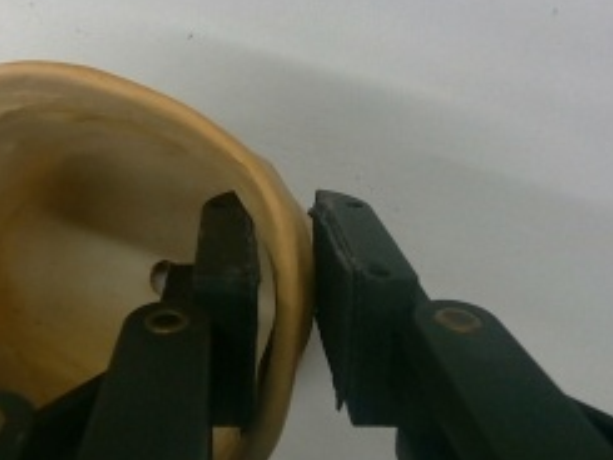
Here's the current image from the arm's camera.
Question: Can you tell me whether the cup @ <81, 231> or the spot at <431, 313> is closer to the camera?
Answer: the spot at <431, 313>

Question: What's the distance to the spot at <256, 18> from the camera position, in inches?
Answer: approximately 5.9 inches

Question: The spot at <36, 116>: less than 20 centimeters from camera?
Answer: yes

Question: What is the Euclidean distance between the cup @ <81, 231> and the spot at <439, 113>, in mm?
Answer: approximately 103 millimeters

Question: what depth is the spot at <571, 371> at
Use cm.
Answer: approximately 13.9 centimeters

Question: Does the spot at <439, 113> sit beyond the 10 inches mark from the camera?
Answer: no

